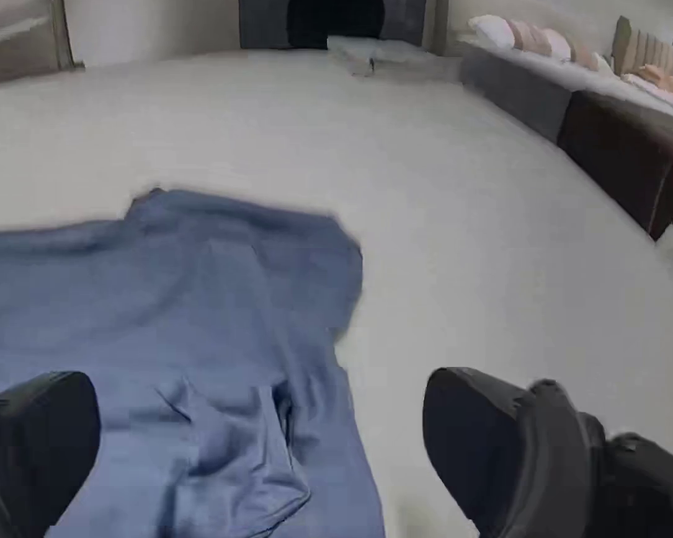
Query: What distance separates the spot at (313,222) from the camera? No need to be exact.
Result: 31 centimetres
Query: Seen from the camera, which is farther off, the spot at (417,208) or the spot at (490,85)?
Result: the spot at (490,85)
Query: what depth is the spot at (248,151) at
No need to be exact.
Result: 43 centimetres
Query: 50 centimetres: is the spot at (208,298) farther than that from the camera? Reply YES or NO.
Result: NO
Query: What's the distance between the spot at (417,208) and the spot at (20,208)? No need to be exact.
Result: 46 centimetres
